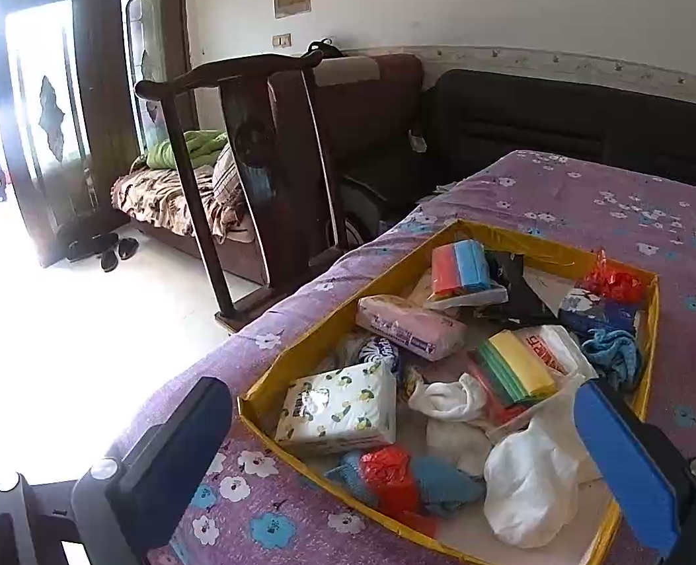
(1) how about the crumpled white plastic bag seen at (531, 478), is it farther than 0.1 meters from the camera
(yes/no)
Solution: Yes.
(2) How far does the pink tissue pack seen at (409, 324) lie from the point of view of this shot?
Solution: About 0.30 meters from the camera.
(3) The black sofa seen at (604, 134) is how far from the camera?
Solution: The depth is 1.29 meters.
(4) please estimate depth for the dark wooden chair seen at (248, 161)
Solution: 0.83 meters or so.
(5) Taking point (635, 227) as the closer one, how much farther is point (468, 123)?
Solution: 1.15 meters, approximately.
(6) What's the front-to-back distance from point (109, 310) to point (110, 78), relative to the camera?
Solution: Roughly 0.52 meters.
